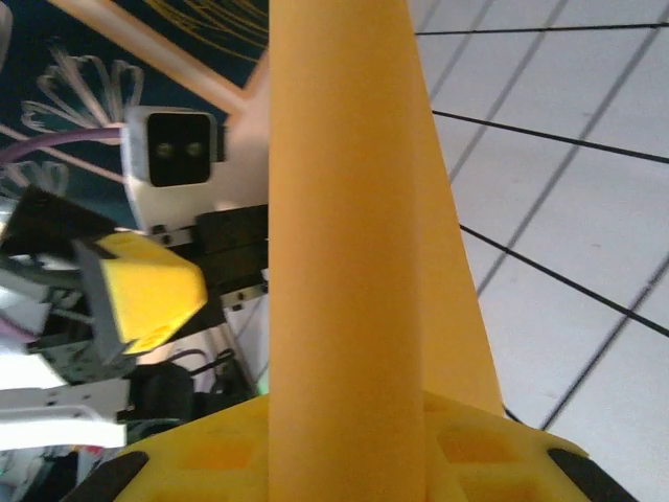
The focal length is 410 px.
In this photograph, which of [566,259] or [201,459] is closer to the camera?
[201,459]

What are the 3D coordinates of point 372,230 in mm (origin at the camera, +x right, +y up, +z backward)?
(5, 3, -54)

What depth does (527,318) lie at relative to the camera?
0.998ft

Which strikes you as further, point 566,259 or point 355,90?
point 566,259

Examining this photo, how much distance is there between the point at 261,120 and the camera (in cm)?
69.6

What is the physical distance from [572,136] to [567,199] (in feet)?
0.184

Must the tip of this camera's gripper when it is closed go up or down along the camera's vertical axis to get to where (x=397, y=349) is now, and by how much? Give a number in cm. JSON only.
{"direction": "up", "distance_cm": 2.2}

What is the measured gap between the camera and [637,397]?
23.9 centimetres

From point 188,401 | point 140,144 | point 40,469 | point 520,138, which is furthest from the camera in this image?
point 40,469

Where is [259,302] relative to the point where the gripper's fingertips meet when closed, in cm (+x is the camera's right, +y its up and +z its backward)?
(-11.2, -3.5, -51.6)

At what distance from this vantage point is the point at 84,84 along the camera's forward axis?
0.568 metres

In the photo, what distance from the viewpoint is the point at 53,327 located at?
30.9 cm

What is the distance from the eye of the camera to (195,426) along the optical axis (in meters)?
0.072

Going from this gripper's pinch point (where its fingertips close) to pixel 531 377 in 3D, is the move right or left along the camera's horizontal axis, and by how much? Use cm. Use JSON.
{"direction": "right", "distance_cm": 13.6}

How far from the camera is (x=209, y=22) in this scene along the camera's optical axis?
0.605m

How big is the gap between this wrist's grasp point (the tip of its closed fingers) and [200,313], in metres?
0.167

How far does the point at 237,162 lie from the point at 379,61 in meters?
0.686

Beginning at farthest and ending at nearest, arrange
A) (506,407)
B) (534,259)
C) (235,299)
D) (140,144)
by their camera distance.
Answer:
(534,259) > (506,407) > (235,299) > (140,144)

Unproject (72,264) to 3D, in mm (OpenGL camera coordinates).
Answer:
(-172, -6, -269)

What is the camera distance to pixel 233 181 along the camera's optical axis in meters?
0.718

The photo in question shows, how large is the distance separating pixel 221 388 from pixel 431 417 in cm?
56.6

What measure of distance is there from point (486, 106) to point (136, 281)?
373 mm

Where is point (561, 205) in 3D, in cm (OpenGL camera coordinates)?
(17.4, 3.8, -31.4)

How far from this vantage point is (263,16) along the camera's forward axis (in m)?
0.632

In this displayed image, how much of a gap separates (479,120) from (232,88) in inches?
16.29

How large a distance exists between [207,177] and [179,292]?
11.2 centimetres

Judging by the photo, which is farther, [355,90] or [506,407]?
[506,407]
